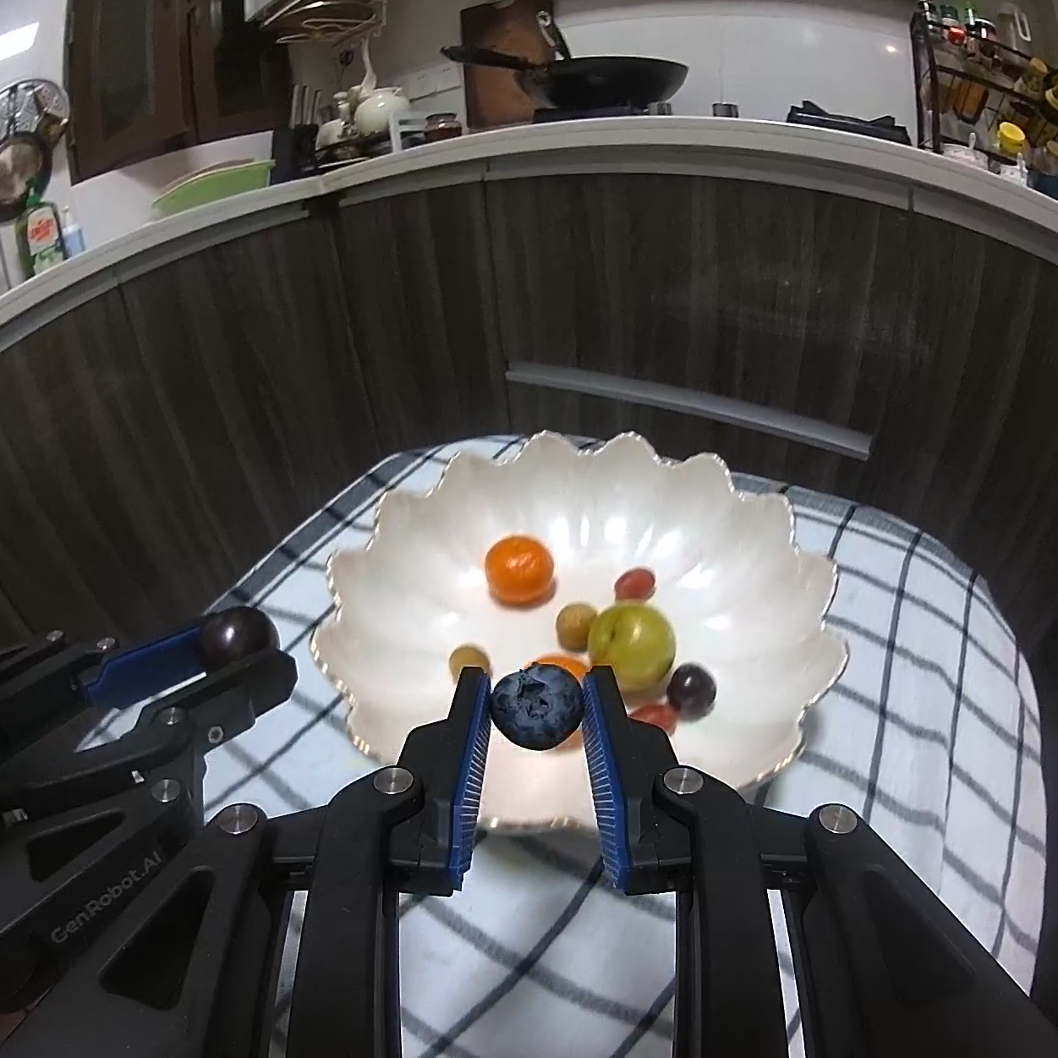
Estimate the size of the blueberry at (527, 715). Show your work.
True span ≈ 2.1 cm
Opposite edges: (505, 738), (570, 673)
Span in pixels = √((570 - 505)² + (738 - 673)²) = 92 px
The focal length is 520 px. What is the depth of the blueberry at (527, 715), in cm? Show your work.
Depth = focal length · true span / span in pixels = 520 · 2.1 / 92 = 11.9 cm
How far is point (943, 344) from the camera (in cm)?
45.2
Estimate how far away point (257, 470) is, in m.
0.89
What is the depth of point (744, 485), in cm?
43.0
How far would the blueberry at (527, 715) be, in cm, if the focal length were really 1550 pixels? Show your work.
Depth = focal length · true span / span in pixels = 1550 · 2.1 / 92 = 35.4 cm
